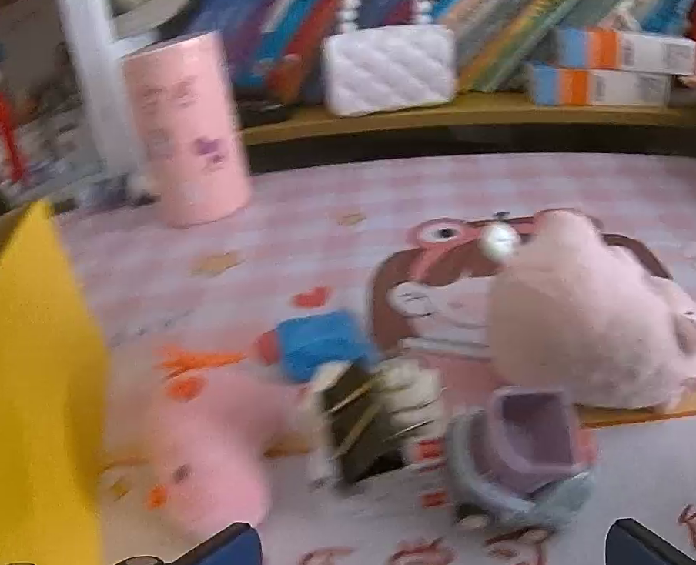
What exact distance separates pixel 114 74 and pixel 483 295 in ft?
1.492

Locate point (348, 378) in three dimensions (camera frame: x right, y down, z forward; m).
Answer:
(0.000, 0.036, 0.218)

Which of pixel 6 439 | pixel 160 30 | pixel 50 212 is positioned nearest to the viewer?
pixel 6 439

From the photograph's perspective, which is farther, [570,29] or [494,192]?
[570,29]

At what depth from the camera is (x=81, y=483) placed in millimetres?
237

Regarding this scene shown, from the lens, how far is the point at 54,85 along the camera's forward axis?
0.752m

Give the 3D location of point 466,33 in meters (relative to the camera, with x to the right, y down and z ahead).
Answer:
(0.115, -0.269, 0.563)

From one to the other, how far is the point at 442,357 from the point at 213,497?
0.146m

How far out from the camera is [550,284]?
22.7 centimetres

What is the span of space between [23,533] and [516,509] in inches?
6.95

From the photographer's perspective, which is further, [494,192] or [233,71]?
[233,71]

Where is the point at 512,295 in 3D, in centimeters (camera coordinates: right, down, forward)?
(7.0, 0.5, 23.9)

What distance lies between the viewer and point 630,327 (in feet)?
0.716

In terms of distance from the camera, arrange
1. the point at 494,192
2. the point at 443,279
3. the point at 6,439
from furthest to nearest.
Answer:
1. the point at 494,192
2. the point at 443,279
3. the point at 6,439

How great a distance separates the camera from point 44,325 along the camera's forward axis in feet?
0.827

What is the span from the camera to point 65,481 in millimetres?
222

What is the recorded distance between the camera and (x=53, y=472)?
8.39 inches

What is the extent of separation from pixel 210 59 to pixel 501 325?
0.343m

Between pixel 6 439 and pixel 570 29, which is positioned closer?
pixel 6 439

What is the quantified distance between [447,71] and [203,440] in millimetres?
456

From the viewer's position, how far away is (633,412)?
0.244 metres

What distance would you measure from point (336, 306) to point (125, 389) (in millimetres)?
139

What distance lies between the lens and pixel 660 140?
0.534m
